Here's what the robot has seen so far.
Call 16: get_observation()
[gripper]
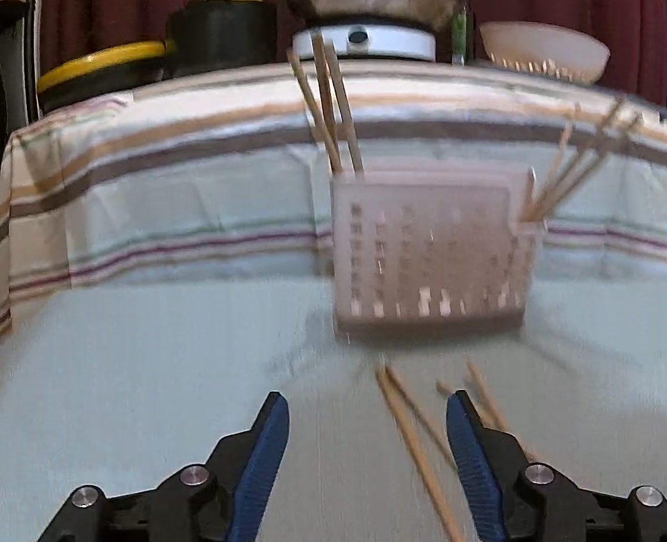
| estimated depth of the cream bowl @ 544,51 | 44.8 centimeters |
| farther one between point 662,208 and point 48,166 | point 48,166 |
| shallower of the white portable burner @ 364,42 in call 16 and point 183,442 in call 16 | point 183,442 in call 16 |
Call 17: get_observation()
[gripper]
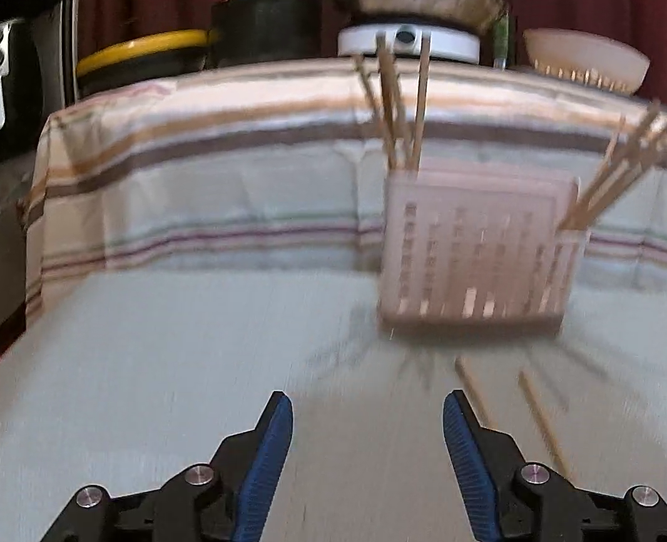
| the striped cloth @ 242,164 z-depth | 49.7 centimeters |
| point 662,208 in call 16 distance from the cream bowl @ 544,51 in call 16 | 29.8 centimeters |
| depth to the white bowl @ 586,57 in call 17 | 42.2 centimeters |
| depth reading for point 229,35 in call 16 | 55.9 centimeters |
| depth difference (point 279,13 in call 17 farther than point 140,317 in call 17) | 18.3 centimeters |
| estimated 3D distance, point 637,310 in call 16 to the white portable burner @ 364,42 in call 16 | 50.9 centimeters |
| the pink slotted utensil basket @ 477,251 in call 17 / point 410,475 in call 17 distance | 17.6 centimeters |
